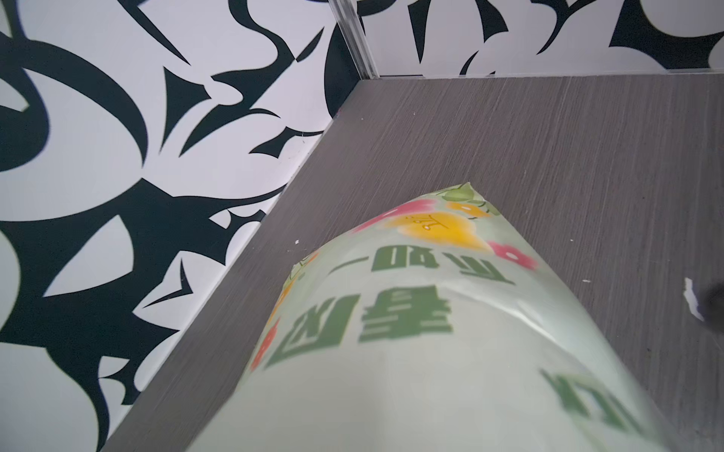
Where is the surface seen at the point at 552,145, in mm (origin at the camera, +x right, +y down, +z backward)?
(245, -88, -341)

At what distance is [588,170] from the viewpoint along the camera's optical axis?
0.307 metres

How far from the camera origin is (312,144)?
584mm

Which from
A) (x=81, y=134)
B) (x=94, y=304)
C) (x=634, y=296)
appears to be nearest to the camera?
(x=634, y=296)

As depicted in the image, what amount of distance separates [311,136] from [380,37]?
26.1 cm

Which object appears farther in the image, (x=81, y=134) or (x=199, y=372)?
(x=199, y=372)

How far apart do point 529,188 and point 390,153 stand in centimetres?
22.1

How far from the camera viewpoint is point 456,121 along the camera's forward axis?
0.430 m

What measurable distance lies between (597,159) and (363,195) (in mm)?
313

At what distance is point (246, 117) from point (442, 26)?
406 millimetres

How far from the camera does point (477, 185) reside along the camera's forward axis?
352 mm

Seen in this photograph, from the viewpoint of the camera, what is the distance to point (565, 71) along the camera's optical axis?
1.456 feet

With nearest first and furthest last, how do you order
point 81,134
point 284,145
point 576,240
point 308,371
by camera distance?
1. point 308,371
2. point 576,240
3. point 81,134
4. point 284,145

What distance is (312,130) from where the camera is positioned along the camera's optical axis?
57.7cm

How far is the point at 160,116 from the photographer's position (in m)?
0.368

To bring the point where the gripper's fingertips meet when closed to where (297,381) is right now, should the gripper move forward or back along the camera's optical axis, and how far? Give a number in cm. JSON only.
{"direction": "back", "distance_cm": 3.5}

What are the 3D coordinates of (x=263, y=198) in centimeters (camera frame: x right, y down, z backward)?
(-22.2, -3.3, -51.8)

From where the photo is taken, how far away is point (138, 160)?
1.180ft

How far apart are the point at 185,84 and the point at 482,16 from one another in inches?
19.75

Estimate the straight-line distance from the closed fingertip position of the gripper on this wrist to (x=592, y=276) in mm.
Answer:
275

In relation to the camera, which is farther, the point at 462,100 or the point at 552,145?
the point at 462,100

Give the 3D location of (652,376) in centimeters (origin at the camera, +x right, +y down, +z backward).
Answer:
(23.0, 12.4, -20.6)

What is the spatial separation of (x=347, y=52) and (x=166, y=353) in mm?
681

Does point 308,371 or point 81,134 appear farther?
point 81,134

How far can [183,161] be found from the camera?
0.402 m

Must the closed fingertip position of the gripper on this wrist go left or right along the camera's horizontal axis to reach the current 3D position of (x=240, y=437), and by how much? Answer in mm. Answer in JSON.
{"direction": "left", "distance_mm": 28}

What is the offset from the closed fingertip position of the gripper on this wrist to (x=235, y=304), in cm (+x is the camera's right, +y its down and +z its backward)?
(-22.0, 8.5, -31.9)
